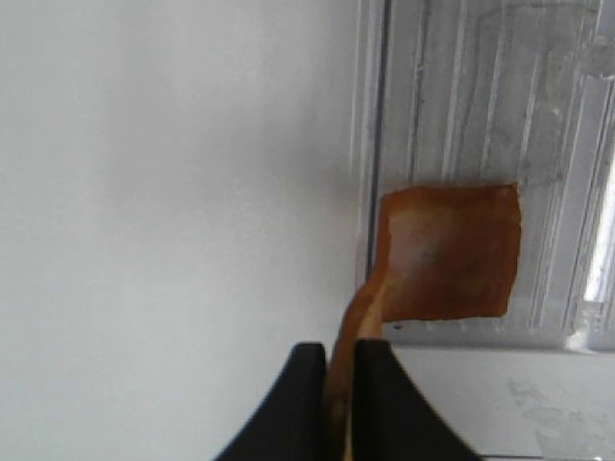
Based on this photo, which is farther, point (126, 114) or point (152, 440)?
point (152, 440)

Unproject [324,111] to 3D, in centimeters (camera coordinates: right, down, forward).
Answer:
(0.5, -3.4, 17.1)

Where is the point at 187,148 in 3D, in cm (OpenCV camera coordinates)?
(-3.4, -2.4, 17.5)

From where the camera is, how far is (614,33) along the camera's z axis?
16.1 centimetres

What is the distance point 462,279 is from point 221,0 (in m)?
0.10

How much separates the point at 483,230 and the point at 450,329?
37mm

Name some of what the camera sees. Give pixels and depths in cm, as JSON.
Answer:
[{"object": "strip", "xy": [449, 253], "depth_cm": 17.9}]

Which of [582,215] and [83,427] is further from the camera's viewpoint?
[83,427]

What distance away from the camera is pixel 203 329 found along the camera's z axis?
0.642ft

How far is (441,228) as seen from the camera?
176mm

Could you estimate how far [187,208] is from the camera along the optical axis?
182 millimetres

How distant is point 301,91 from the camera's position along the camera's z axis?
0.17 m

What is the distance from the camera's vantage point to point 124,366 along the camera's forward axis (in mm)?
201

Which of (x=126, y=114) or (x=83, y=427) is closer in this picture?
(x=126, y=114)

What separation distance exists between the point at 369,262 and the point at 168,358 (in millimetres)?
73

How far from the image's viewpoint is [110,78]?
0.554 ft

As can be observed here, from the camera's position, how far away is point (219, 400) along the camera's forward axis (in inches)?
8.07
